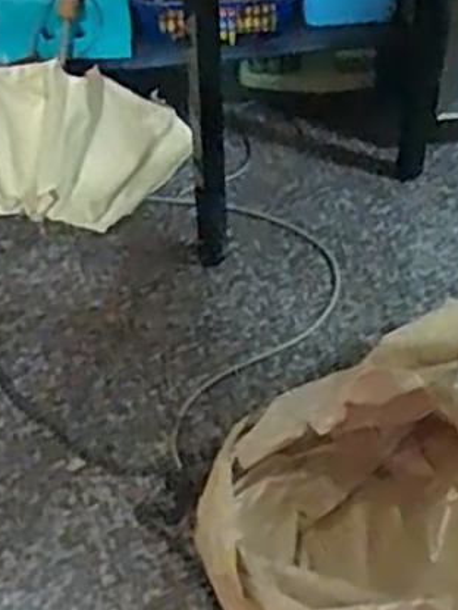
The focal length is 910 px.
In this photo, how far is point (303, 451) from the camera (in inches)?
39.91

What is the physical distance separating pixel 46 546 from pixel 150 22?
746 mm

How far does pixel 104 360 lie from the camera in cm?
117.0

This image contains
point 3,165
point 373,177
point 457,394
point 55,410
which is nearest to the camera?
point 457,394

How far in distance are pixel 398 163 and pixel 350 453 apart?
1.834ft

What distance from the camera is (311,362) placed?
115.0 centimetres

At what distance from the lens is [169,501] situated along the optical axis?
1.029m

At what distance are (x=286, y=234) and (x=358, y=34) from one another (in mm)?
394

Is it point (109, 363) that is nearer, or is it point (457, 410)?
point (457, 410)

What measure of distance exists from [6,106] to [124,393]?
0.420 meters

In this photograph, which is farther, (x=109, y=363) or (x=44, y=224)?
(x=44, y=224)

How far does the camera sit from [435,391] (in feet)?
3.058

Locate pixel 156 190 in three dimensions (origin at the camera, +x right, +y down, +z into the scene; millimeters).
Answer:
(-107, -171, 1348)

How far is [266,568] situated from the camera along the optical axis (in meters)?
0.912

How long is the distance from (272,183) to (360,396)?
50.5cm

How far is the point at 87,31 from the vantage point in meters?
1.347

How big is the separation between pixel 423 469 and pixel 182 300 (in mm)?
384

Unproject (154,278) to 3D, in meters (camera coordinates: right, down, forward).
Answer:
(-0.101, -0.039, 1.268)

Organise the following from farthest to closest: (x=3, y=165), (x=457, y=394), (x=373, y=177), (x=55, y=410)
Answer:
(x=373, y=177), (x=3, y=165), (x=55, y=410), (x=457, y=394)

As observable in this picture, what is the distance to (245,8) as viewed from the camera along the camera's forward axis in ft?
4.408

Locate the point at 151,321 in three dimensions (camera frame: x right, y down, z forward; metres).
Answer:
(-0.100, 0.018, 1.212)

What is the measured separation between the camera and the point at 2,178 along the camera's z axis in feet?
4.146

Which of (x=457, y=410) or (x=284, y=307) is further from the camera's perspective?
(x=284, y=307)
